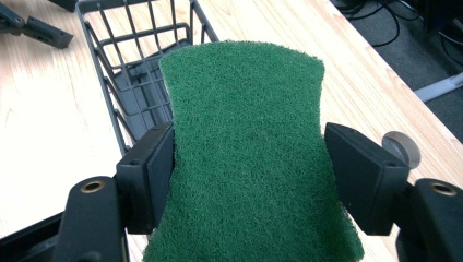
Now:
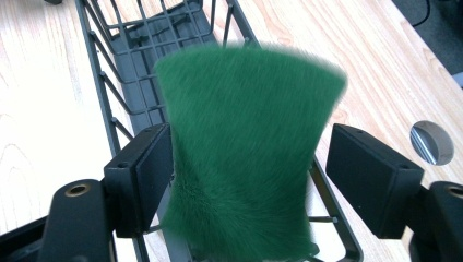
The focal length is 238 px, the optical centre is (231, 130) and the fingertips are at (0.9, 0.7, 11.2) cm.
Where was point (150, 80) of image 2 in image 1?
[150, 111]
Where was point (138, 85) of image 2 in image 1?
[140, 116]
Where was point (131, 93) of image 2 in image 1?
[134, 124]
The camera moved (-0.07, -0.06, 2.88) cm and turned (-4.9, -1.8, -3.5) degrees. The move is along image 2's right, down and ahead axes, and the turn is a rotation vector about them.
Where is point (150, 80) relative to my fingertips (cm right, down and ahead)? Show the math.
Match in image 1: (150, 111)
Lens distortion: small
Corrected for the turn = (150, 111) rotated by (4.9, 1.8, 3.5) degrees = (159, 86)
Parallax in x = 159 - 150 = 9 px, too small to triangulate
Depth ≈ 21.2 cm
Right of the camera = (x - centre x) * depth / focal length = (150 - 231) * 21.2 / 238 = -7.2 cm
Down from the camera = (y - centre y) * depth / focal length = (80 - 130) * 21.2 / 238 = -4.5 cm
Offset = (right, down, depth) - fingertips = (-7.2, -4.5, 21.2) - (0.9, 0.7, 11.2) = (-8.1, -5.2, 10.0) cm
Would closing now pinch that exact spot? no
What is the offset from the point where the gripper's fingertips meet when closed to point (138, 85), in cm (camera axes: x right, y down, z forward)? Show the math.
Match in image 1: (140, 116)
Lens distortion: small
Corrected for the turn = (140, 116) rotated by (4.9, 1.8, 3.5) degrees = (149, 90)
Parallax in x = 149 - 138 = 11 px
Pixels from centre = 149 - 231 = -82 px
Depth = (focal length * move right - pixels from centre * move ahead) / parallax = (238 * (-0.07) - (-82) * 2.88) / 11 = (-16.66 - (-236.16)) / 11 = 219.5 / 11 = 20.0 cm
Right of the camera = (x - centre x) * depth / focal length = (138 - 231) * 20.0 / 238 = -7.8 cm
Down from the camera = (y - centre y) * depth / focal length = (85 - 130) * 20.0 / 238 = -3.8 cm
Offset = (right, down, depth) - fingertips = (-7.8, -3.8, 20.0) - (0.9, 0.7, 11.2) = (-8.7, -4.5, 8.8) cm
Would closing now pinch that exact spot? no
